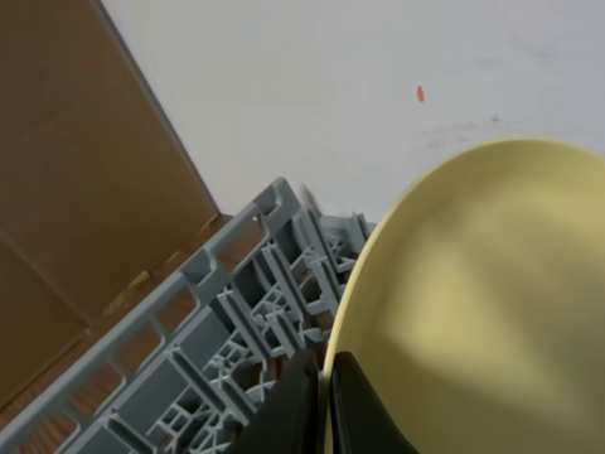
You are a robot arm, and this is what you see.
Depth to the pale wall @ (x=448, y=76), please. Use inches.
roughly 10.9 inches
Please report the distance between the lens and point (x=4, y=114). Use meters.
roughly 0.400 meters
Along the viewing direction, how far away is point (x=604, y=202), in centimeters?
roughly 13.6 centimeters
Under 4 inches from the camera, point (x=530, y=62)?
nope
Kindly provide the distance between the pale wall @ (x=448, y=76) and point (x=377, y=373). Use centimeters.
roughly 23.3 centimeters
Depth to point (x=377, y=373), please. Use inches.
roughly 4.4 inches
